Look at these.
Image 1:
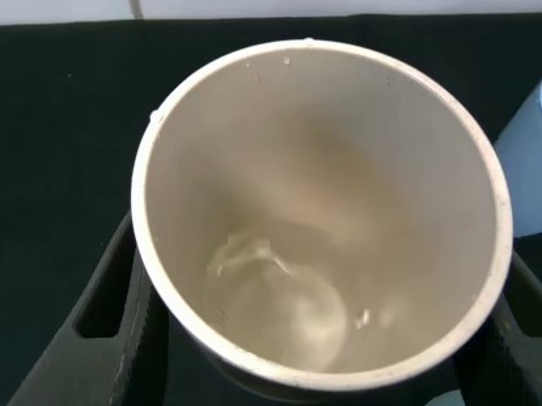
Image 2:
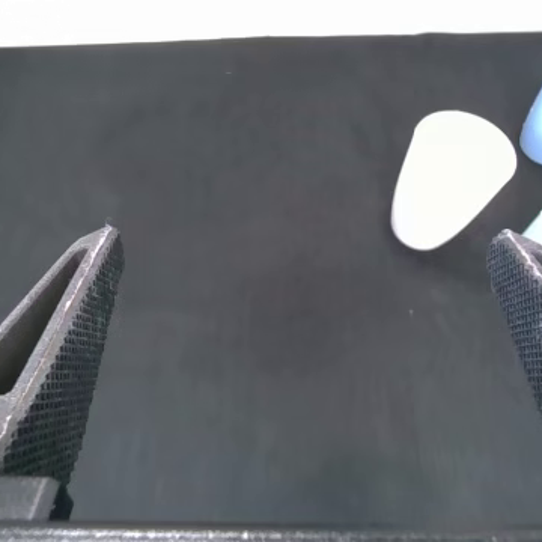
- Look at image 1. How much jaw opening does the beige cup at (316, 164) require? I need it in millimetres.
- approx. 70mm
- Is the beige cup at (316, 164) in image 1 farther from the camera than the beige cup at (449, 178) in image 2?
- nope
